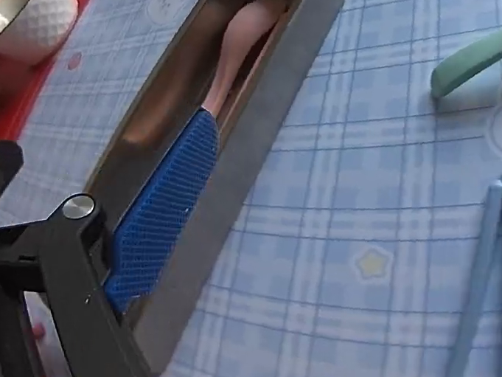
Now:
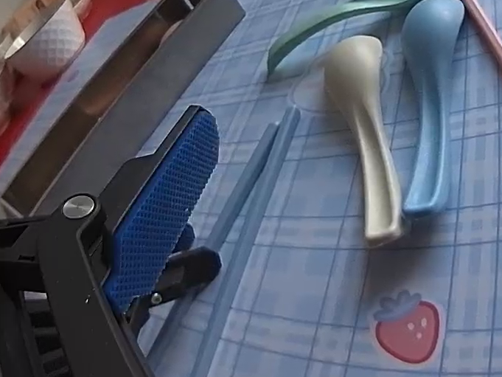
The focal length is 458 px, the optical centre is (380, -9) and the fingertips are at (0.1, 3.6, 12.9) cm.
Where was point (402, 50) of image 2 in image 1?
out of view
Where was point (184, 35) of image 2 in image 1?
[289, 42]
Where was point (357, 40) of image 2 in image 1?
out of view
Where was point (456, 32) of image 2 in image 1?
out of view
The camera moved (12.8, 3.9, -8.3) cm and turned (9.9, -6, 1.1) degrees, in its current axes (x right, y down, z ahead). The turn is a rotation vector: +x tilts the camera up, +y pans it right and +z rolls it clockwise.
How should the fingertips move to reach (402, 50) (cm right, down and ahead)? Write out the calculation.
Match in image 1: out of view, so can't triangulate
Depth ~ 23.9 cm
Right of the camera = (x - centre x) * depth / focal length = (402 - 380) * 23.9 / 458 = 1.1 cm
Down from the camera = (y - centre y) * depth / focal length = (50 - (-9)) * 23.9 / 458 = 3.1 cm
Offset = (right, down, depth) - fingertips = (1.1, 3.1, 23.9) - (0.1, 3.6, 12.9) = (1.0, -0.5, 11.0) cm
Between the fingers? no
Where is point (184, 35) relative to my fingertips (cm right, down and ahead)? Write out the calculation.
Match in image 1: (289, 42)
Lens distortion: too large to triangulate
Depth ~ 33.2 cm
Right of the camera ~ -15.3 cm
Down from the camera ~ 3.4 cm
Offset = (right, down, depth) - fingertips = (-15.3, 3.4, 33.2) - (0.1, 3.6, 12.9) = (-15.4, -0.2, 20.3) cm
Between the fingers? no
